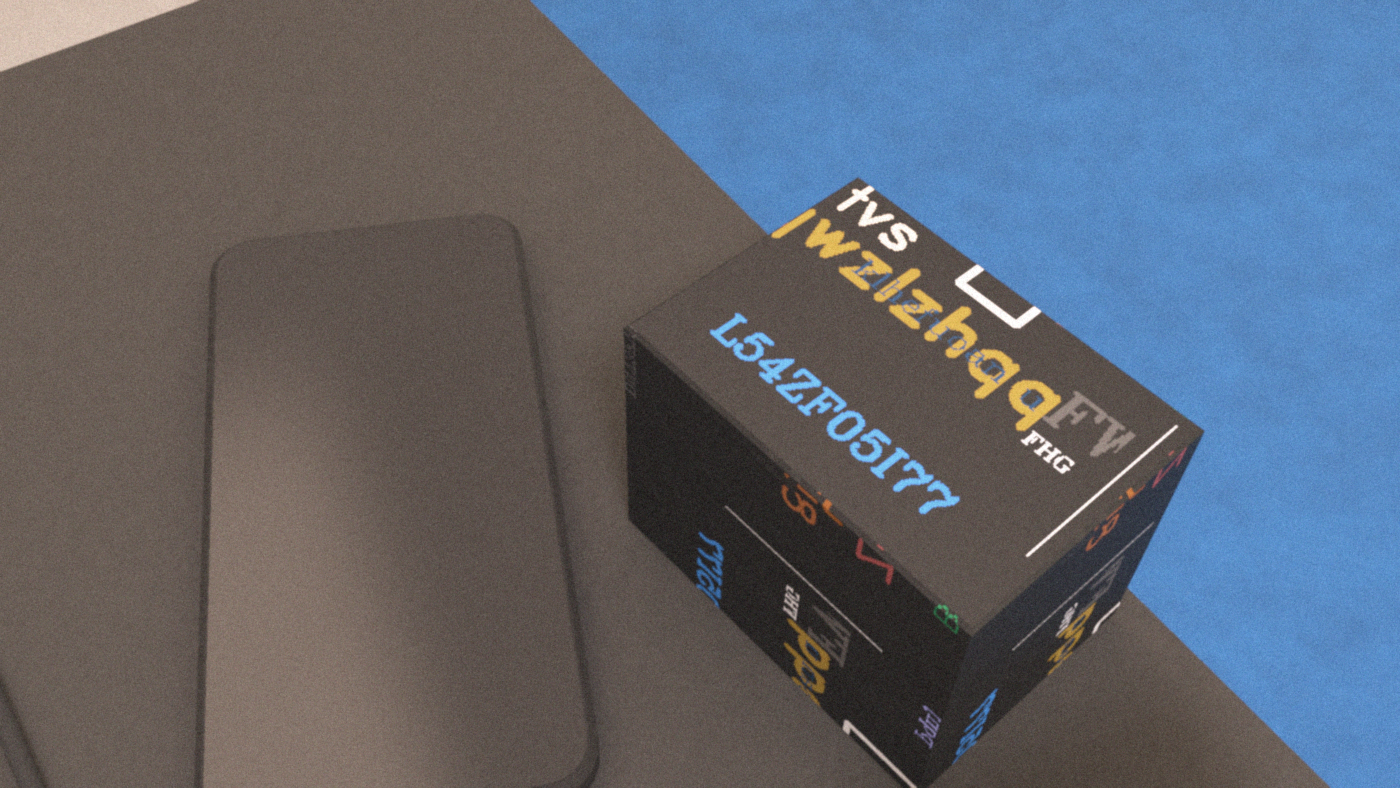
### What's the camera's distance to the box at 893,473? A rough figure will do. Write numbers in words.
Twenty-two centimetres

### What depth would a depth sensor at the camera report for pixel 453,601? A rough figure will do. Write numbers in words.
Twenty-seven centimetres

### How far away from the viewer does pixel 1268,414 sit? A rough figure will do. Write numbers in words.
One hundred twenty-nine centimetres

